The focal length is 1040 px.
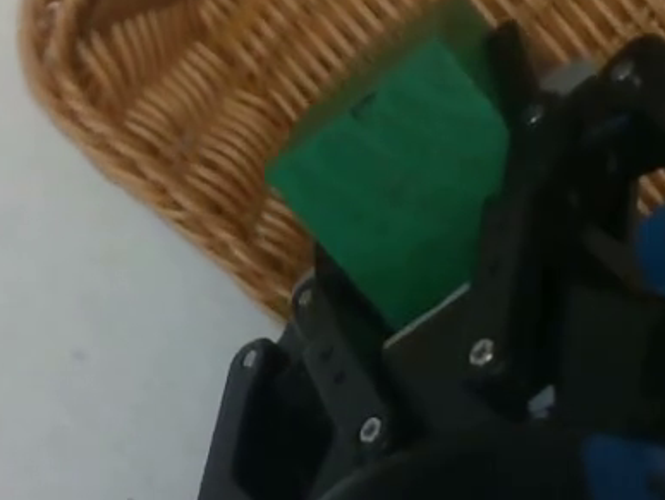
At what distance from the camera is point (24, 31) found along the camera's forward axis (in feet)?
0.883

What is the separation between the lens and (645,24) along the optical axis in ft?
1.013

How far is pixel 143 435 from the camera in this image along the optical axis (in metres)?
0.403

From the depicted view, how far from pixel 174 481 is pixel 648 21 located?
0.243m

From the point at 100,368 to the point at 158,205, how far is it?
124 mm

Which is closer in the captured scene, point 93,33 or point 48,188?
point 93,33

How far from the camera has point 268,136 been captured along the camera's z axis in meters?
0.322

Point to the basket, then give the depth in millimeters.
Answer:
(153, 43), 300 millimeters

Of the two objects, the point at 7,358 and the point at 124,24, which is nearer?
the point at 124,24

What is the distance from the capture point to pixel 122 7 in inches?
11.08

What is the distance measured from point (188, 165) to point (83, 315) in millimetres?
112

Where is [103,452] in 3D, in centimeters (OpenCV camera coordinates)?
(-9.0, 8.0, 40.8)

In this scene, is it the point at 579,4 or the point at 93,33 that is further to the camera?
the point at 579,4

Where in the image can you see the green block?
(404,174)

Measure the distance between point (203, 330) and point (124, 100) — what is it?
0.116 metres

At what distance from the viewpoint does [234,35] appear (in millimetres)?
319

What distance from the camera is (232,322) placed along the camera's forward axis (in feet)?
1.238

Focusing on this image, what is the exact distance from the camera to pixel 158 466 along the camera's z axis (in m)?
0.408

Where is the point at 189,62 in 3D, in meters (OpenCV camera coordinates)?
(-0.043, -0.056, 0.313)
